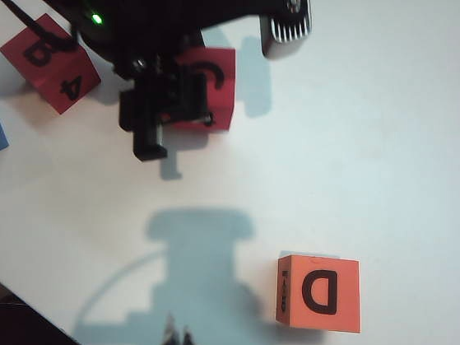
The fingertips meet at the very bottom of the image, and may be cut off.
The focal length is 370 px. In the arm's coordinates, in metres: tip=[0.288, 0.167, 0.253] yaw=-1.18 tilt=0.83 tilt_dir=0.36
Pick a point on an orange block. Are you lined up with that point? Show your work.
Orange block: at (318, 288)
Where the gripper would land if it went straight down: (197, 315)
Error right in the picture ≈ 0.089 m
Error up in the picture ≈ 0.022 m
Picture right, in the arm's axes = (cos(yaw), sin(yaw)) = (cos(-1.18), sin(-1.18)) = (0.381, -0.925)
Picture up, in the arm's axes = (-sin(yaw), cos(yaw)) = (0.925, 0.381)
Move = error right × picture right + error up × picture up = 0.089 × (0.381, -0.925) + 0.022 × (0.925, 0.381) = (0.054, -0.074) m
Target = tip + move = (0.288, 0.167) + (0.054, -0.074) = (0.342, 0.093) m
Distance to move = √(0.054² + (-0.074)²) = 0.092 m
Lined up (within 0.02 m)? 0.092 ≥ 0.02, so no
